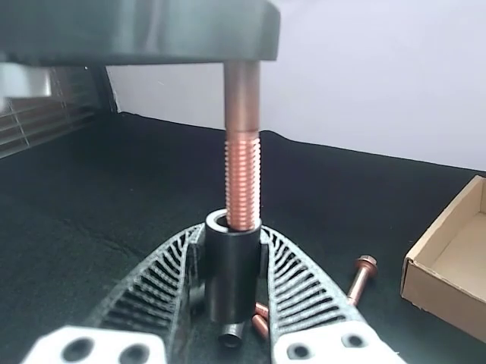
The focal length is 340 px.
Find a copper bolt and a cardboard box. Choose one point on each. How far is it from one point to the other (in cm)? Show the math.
Copper bolt: at (367, 267), depth: about 29.0 cm
Cardboard box: at (444, 265), depth: about 29.5 cm
Offset across the image: about 6.8 cm
Depth offset = 29.5 - 29.0 = 0.5 cm
Total distance = sqrt(offset across the image^2 + depth offset^2) = sqrt(6.8^2 + 0.5^2) = 6.8 cm
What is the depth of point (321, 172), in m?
0.459
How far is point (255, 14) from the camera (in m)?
0.075
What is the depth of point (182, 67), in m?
0.615
